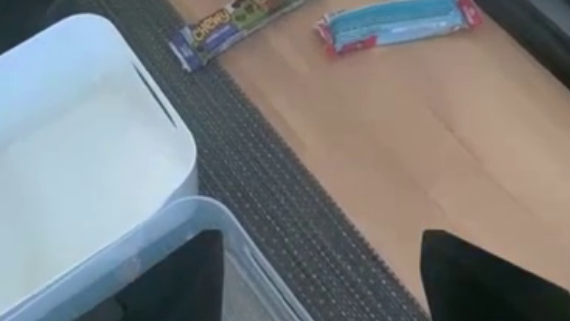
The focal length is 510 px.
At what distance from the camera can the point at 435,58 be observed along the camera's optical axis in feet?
1.363

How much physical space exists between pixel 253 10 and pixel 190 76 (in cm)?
7.4

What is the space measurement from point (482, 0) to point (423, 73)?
0.086m

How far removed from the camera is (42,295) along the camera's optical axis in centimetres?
25.8

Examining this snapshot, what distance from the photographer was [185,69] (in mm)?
404

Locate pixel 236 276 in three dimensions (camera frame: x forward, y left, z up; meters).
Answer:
(0.344, 0.033, -0.081)

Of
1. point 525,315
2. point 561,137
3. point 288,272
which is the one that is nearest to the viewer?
point 525,315

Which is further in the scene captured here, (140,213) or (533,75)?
(533,75)

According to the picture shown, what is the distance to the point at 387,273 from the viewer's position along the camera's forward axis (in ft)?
1.149

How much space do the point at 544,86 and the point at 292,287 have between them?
25.8 cm

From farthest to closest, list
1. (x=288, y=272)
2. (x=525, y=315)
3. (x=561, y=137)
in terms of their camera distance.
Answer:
(x=561, y=137) → (x=288, y=272) → (x=525, y=315)

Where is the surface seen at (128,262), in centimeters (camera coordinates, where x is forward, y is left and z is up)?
(30.7, 9.8, -6.4)

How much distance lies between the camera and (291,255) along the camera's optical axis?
13.89 inches

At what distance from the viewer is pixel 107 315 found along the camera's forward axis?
6.6 centimetres

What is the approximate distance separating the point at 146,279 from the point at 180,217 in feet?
0.715

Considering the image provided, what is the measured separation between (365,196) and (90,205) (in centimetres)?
19.9

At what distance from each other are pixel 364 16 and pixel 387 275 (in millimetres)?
202

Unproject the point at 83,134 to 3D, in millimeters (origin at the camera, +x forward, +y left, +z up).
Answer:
(375, 153, 20)

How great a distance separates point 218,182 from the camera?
37.1cm

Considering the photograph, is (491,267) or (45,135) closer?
(491,267)

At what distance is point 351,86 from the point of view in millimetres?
404

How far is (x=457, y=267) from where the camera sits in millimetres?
87

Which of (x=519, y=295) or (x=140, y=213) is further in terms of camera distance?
(x=140, y=213)
